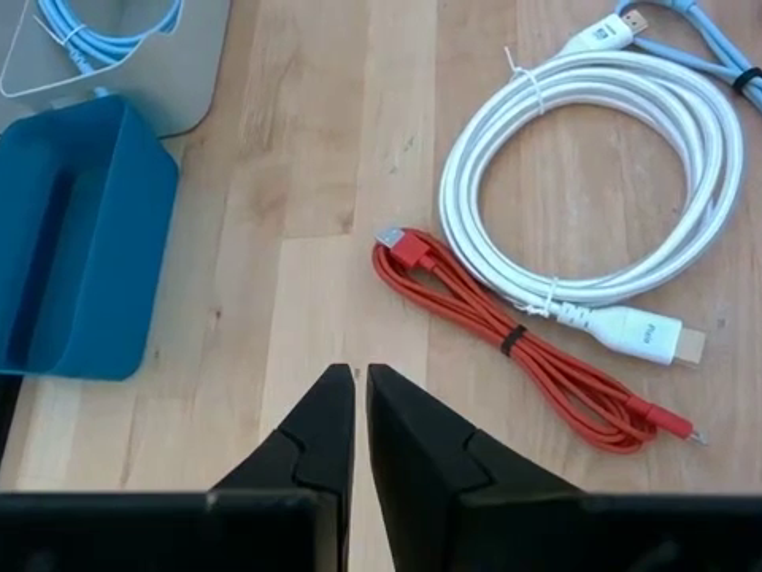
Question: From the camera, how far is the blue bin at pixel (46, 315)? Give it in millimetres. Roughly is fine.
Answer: Approx. 389 mm.

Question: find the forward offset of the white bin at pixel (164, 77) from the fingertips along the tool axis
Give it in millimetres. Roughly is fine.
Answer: Approx. 281 mm.

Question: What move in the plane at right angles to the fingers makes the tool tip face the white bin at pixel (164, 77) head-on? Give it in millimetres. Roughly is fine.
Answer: 109 mm left, 74 mm up.

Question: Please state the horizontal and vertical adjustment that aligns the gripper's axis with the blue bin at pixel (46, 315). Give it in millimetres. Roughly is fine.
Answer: 209 mm left, 94 mm down.

